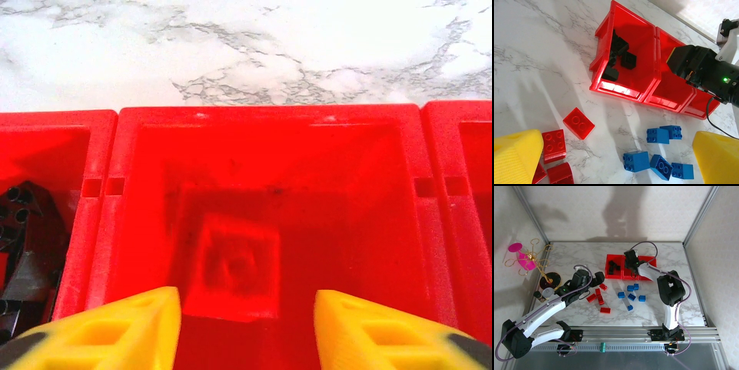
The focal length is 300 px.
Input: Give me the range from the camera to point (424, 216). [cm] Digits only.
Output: 10.3
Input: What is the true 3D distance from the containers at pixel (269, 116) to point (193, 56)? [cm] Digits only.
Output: 14.1
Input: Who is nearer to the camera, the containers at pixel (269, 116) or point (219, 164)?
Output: containers at pixel (269, 116)
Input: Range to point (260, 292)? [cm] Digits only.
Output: 17.0
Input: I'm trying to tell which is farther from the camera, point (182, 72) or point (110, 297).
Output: point (182, 72)
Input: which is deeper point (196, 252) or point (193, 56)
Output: point (193, 56)
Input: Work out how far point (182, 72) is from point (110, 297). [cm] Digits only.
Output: 17.5
